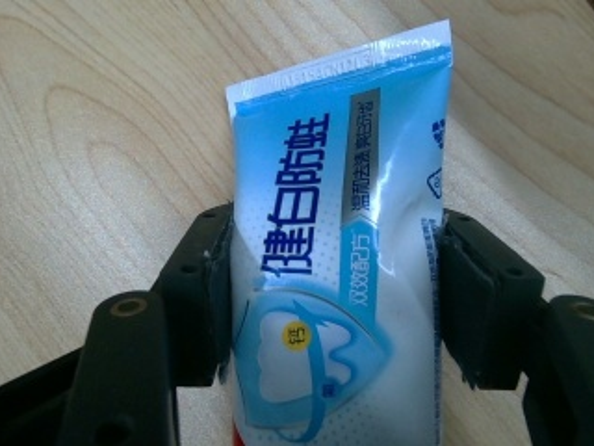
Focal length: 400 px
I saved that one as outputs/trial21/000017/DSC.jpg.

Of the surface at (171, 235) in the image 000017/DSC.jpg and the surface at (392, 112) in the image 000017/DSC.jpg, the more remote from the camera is the surface at (171, 235) in the image 000017/DSC.jpg.
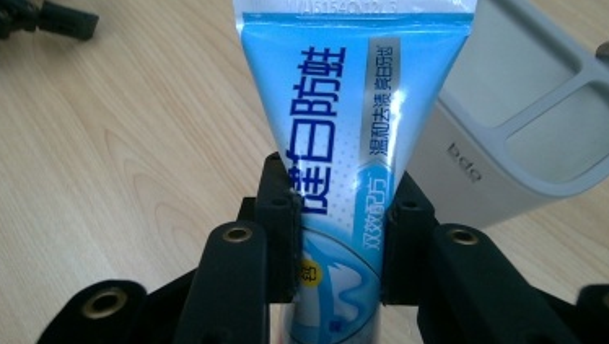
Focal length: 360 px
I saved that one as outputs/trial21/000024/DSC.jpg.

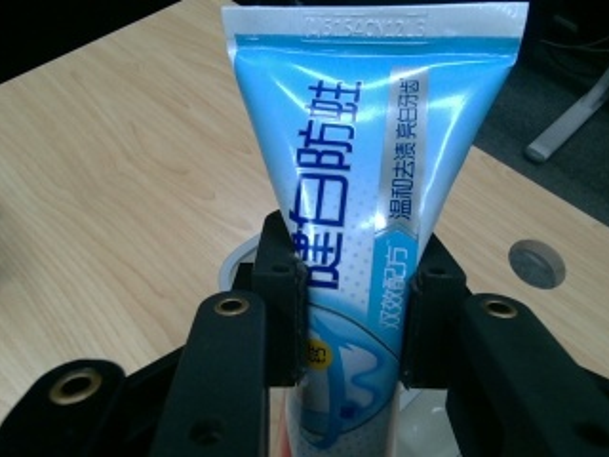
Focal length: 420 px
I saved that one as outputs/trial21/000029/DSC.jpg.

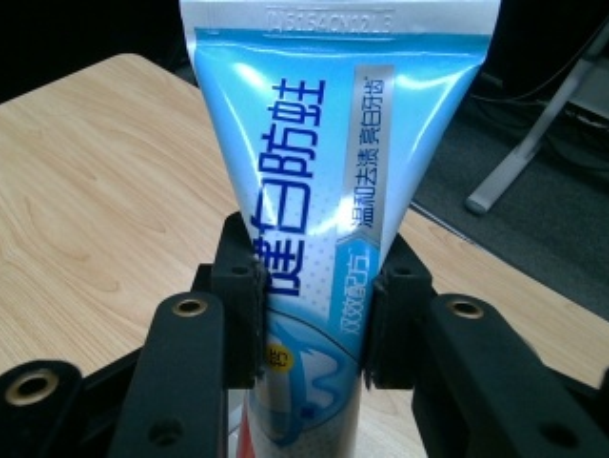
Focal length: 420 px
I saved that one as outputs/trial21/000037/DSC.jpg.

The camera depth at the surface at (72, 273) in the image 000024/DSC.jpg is 23.0 centimetres.
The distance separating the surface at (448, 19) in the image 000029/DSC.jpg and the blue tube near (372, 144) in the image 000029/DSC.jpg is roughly 3.0 centimetres.
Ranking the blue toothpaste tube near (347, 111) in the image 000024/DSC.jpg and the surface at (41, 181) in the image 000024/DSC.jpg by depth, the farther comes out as the surface at (41, 181) in the image 000024/DSC.jpg.
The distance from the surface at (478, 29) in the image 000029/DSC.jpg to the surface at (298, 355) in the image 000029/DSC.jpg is 7.5 centimetres.
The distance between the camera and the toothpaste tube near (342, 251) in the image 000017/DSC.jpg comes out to 8.1 centimetres.
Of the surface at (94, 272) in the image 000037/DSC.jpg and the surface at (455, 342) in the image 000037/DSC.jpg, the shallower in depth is the surface at (455, 342) in the image 000037/DSC.jpg.
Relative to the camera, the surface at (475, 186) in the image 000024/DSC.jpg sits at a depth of 16.6 centimetres.
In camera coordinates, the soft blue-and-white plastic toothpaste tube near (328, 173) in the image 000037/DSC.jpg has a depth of 8.5 centimetres.
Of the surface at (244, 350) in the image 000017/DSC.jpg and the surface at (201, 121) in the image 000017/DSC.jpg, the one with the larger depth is the surface at (201, 121) in the image 000017/DSC.jpg.
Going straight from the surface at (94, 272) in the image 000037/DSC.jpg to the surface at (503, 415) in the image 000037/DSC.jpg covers 32.7 centimetres.
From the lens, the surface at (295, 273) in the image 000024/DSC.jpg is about 8.2 centimetres away.
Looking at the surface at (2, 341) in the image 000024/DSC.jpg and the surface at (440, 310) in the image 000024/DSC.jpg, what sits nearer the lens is the surface at (440, 310) in the image 000024/DSC.jpg.
